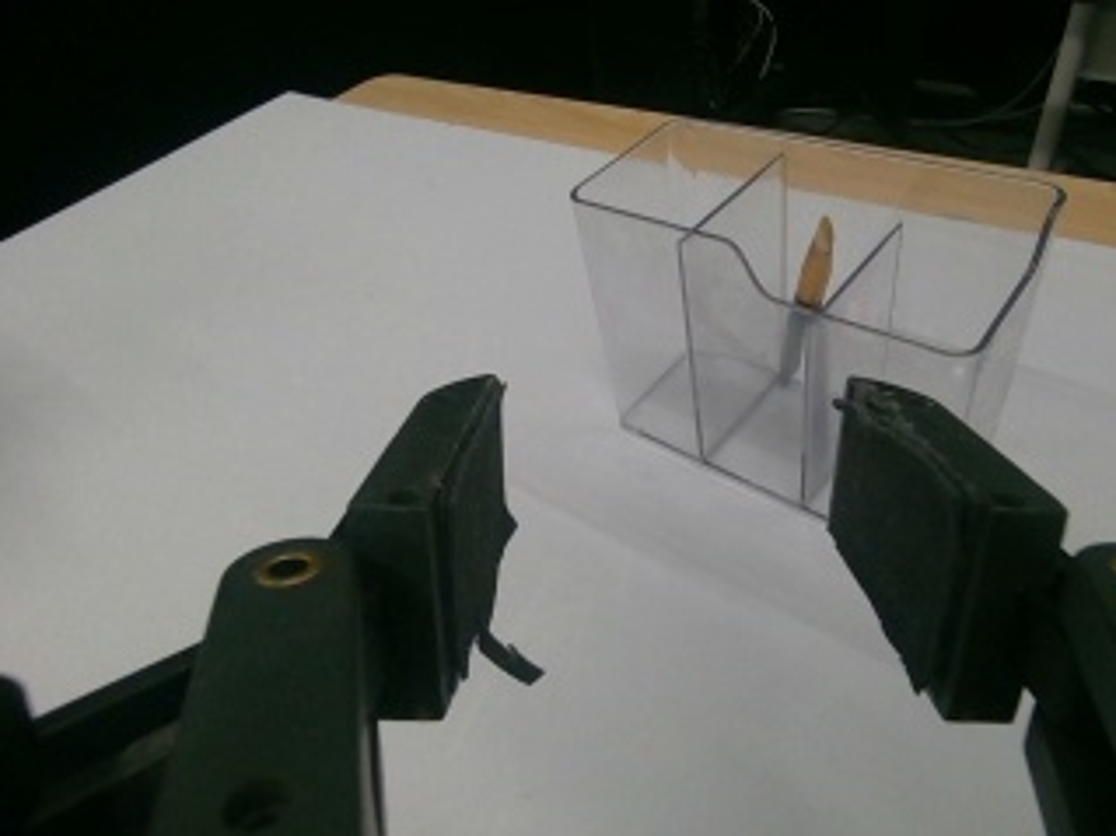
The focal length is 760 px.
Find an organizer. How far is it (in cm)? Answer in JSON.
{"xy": [711, 348], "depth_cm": 23.8}
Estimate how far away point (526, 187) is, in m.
0.467
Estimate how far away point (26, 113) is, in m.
0.776
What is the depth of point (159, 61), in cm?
86.6
